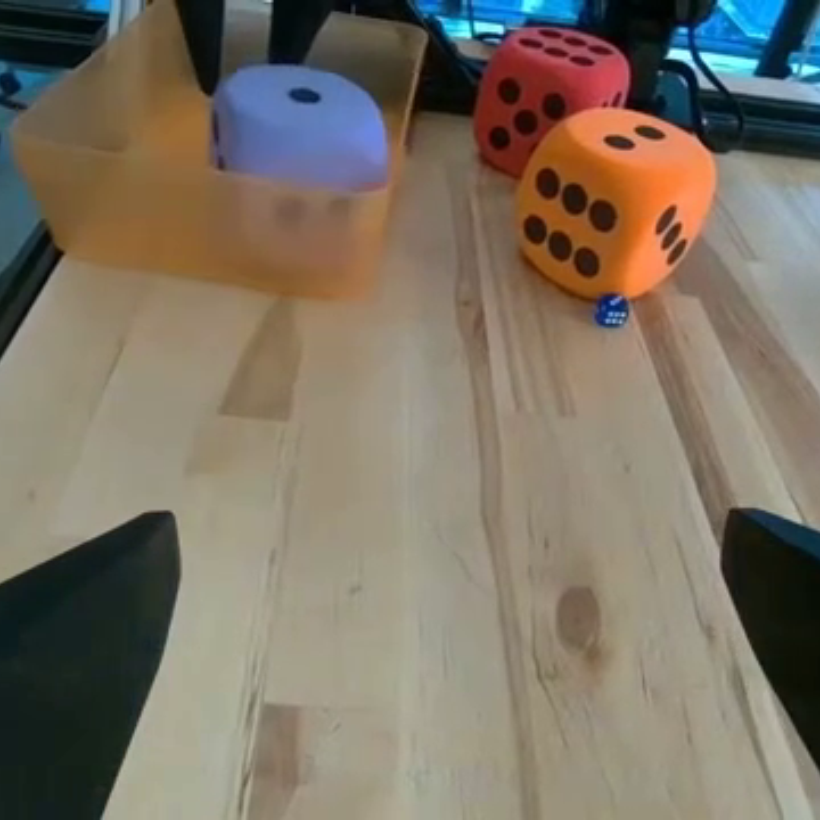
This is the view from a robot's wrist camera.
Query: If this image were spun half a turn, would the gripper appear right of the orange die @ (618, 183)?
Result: Yes.
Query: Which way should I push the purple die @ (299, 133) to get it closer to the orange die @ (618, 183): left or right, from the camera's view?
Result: Right.
